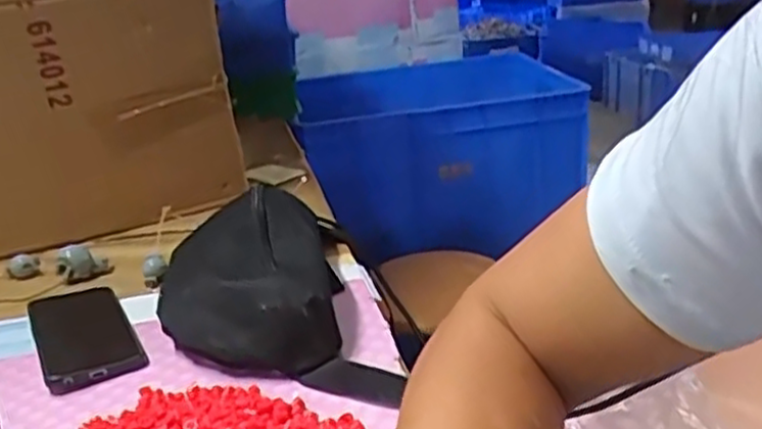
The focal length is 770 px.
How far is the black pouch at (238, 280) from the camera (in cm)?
66.0
